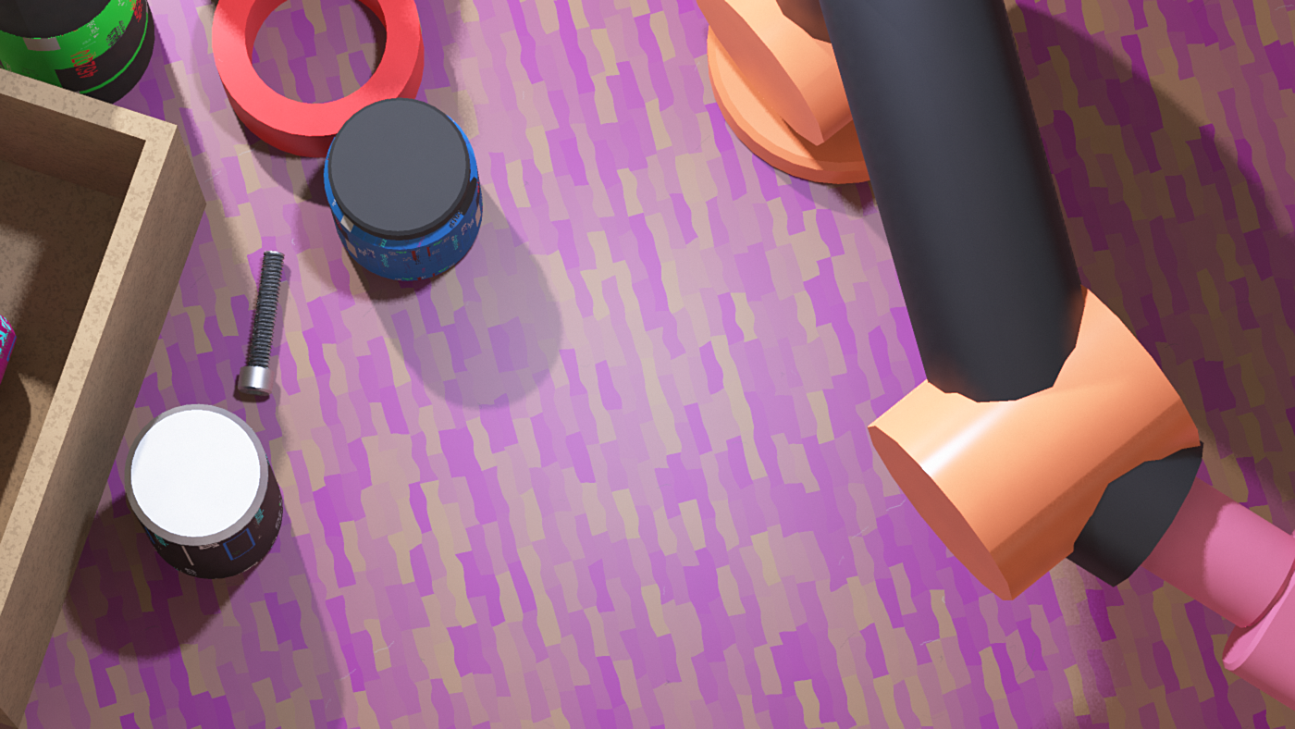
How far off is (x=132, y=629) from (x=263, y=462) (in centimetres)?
14.9

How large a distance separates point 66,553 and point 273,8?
1.069 feet

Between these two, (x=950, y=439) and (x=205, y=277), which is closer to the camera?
(x=950, y=439)

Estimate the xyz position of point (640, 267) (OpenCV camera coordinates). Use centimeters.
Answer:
(-0.4, -5.2, 297.2)

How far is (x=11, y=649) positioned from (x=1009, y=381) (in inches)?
21.98

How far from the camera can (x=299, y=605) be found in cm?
293.5

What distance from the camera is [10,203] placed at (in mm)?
2979

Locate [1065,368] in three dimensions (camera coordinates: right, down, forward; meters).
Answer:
(0.197, 0.002, 2.614)

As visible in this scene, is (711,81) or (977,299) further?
(711,81)

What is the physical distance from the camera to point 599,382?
9.707 feet

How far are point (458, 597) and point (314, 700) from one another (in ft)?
0.308

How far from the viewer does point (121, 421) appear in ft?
9.629

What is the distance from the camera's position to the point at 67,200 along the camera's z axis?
2979 mm

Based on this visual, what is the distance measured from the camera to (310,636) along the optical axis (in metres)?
2.932

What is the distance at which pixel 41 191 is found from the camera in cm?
298.1

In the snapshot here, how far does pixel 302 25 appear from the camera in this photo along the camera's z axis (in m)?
3.001

